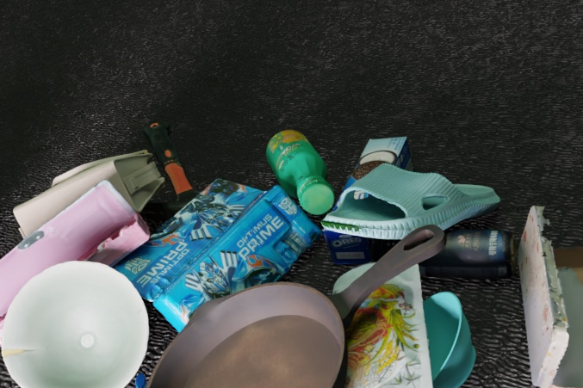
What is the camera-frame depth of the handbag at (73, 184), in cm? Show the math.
Edge pixels: (13, 212), (164, 178)
Real size across the view ≈ 22.5 cm
Size in the image = √((164 - 13)² + (212 - 178)²) = 155 px
Focal length ≈ 790 px
Depth = focal length · real size / size in the image = 790 · 22.5 / 155 = 114.7 cm
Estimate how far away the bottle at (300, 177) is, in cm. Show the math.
Edge pixels: (276, 134), (328, 211)
Real size across the view ≈ 13.0 cm
Size in the image = √((328 - 276)² + (211 - 134)²) = 93 px
Depth = focal length · real size / size in the image = 790 · 13.0 / 93 = 110.4 cm
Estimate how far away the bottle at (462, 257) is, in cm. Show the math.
Edge pixels: (420, 265), (514, 269)
Real size across the view ≈ 10.9 cm
Size in the image = √((514 - 420)² + (269 - 265)²) = 94 px
Depth = focal length · real size / size in the image = 790 · 10.9 / 94 = 91.6 cm
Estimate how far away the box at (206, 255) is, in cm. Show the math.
Edge pixels: (155, 309), (287, 193)
Real size across the view ≈ 21.6 cm
Size in the image = √((287 - 155)² + (309 - 193)²) = 176 px
Depth = focal length · real size / size in the image = 790 · 21.6 / 176 = 97.0 cm
